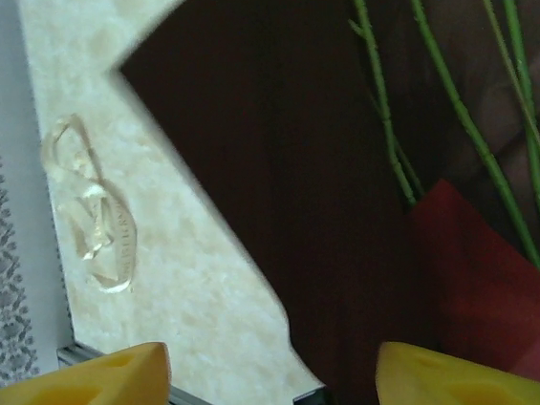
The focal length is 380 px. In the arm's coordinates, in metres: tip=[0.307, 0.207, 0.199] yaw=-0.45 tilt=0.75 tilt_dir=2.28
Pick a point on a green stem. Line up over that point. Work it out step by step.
Green stem: at (506, 191)
Spot straight below the gripper: (456, 242)
Offset right in the image ≈ 0.020 m
Offset up in the image ≈ 0.030 m
Image right, in the arm's axes = (cos(yaw), sin(yaw)) = (cos(-0.45), sin(-0.45)) = (0.900, -0.435)
Image up, in the arm's axes = (-sin(yaw), cos(yaw)) = (0.435, 0.900)
Move = offset right × image right + offset up × image up = 0.020 × (0.900, -0.435) + 0.030 × (0.435, 0.900) = (0.031, 0.018) m
Goal = tip + move = (0.307, 0.207) + (0.031, 0.018) = (0.338, 0.225) m
Distance to move = √(0.031² + 0.018²) = 0.036 m
Lined up before the move (within 0.02 m)? 0.036 ≥ 0.02, so no
